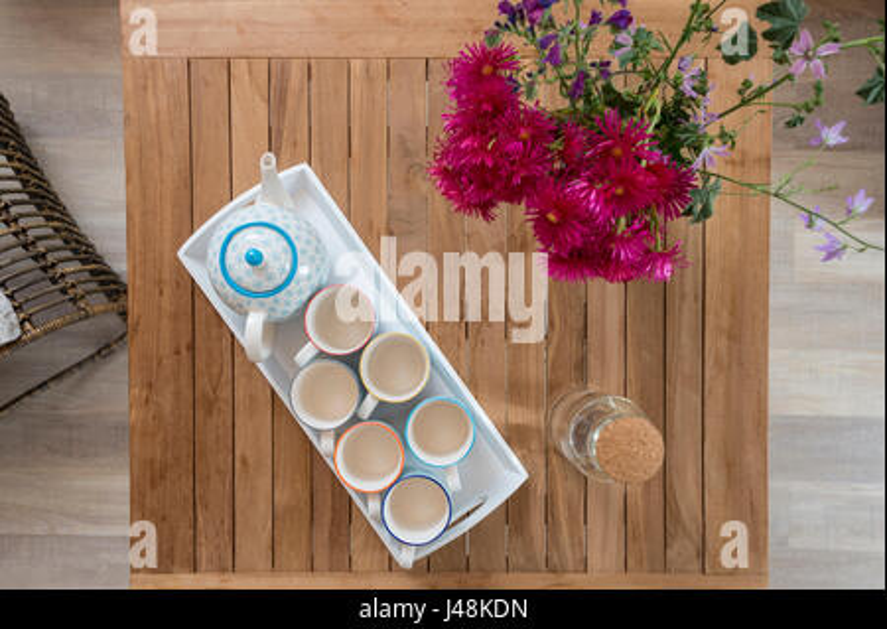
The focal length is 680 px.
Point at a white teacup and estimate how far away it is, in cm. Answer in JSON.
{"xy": [326, 399], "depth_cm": 76.4}
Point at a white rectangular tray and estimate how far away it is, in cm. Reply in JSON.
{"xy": [393, 314], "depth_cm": 77.5}
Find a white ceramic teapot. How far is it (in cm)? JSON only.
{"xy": [267, 261], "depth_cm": 65.3}
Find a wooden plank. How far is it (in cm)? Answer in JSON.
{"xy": [438, 578], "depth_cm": 82.1}
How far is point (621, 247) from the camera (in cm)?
52.9
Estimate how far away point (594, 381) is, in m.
0.821
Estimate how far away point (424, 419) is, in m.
0.761
